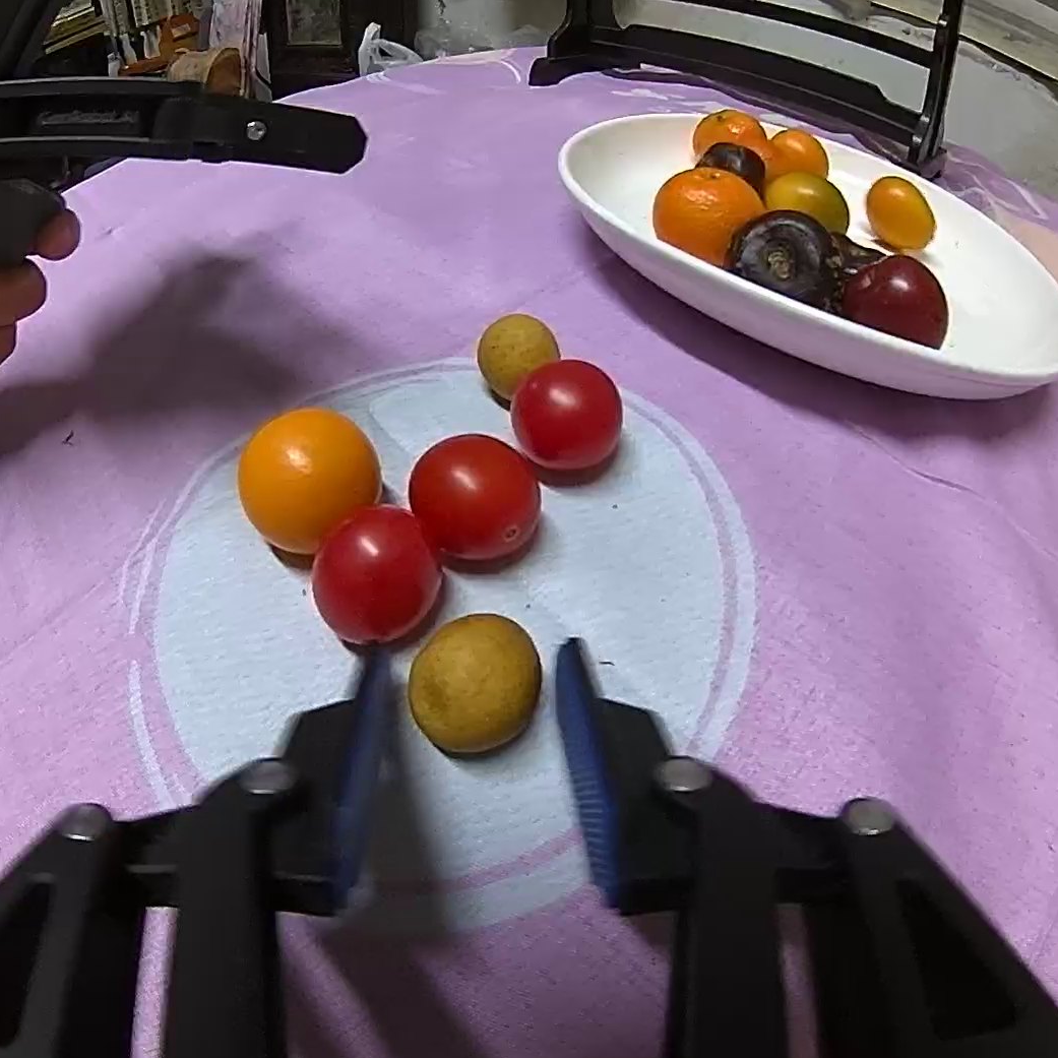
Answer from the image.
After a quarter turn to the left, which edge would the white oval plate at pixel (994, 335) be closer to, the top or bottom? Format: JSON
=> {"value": "top"}
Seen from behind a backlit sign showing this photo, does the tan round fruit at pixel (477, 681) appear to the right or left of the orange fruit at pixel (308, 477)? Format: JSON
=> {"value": "left"}
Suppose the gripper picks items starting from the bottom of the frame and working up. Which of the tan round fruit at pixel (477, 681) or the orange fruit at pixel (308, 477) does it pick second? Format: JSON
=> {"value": "the orange fruit"}
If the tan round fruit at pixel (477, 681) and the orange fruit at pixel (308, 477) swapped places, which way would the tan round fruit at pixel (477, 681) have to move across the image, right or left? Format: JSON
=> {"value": "left"}
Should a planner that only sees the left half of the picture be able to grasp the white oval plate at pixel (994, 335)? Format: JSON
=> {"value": "no"}
